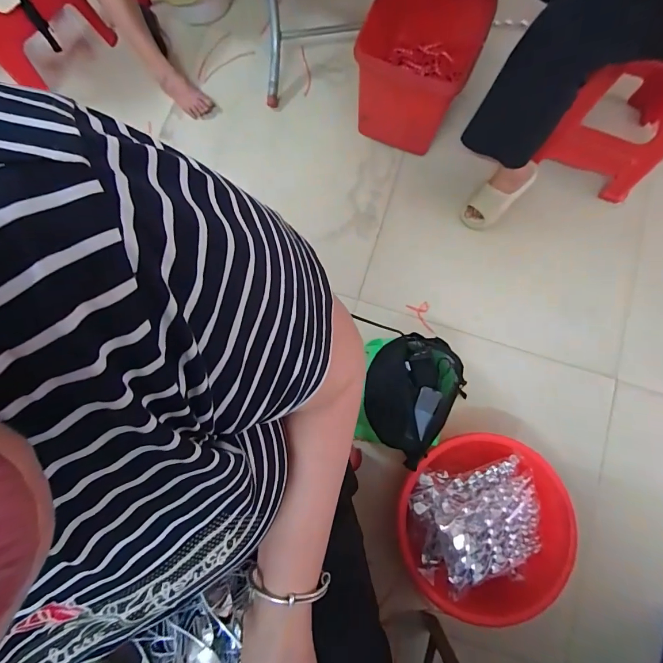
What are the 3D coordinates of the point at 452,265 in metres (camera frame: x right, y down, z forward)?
(0.381, -0.207, 1.150)

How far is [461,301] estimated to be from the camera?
112.8 centimetres

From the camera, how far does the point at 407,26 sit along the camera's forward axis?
43.70 inches

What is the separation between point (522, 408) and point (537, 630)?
634 millimetres

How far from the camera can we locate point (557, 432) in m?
1.080

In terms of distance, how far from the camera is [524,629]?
1050mm

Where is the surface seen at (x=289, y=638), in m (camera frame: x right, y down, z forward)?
(-0.030, 0.224, 0.267)

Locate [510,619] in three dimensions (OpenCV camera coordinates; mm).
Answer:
(407, 656, 833)

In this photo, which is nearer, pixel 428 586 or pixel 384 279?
pixel 428 586

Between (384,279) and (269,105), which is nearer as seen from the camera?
(384,279)

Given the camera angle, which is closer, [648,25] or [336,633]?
[336,633]

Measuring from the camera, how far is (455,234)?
1.164 m

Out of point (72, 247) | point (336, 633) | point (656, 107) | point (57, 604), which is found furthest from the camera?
point (656, 107)

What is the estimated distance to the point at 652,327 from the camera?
1.686 meters

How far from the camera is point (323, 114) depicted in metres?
1.233

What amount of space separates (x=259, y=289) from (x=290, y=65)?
4.715 feet

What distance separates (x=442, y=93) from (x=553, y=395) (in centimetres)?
87.4

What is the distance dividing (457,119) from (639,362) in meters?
1.390

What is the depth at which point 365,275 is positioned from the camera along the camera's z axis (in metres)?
1.140

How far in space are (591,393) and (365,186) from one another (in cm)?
92.8

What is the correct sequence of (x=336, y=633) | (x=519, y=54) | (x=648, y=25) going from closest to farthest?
(x=336, y=633), (x=648, y=25), (x=519, y=54)

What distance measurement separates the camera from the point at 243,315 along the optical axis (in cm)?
15.7

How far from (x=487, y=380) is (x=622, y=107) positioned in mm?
1087
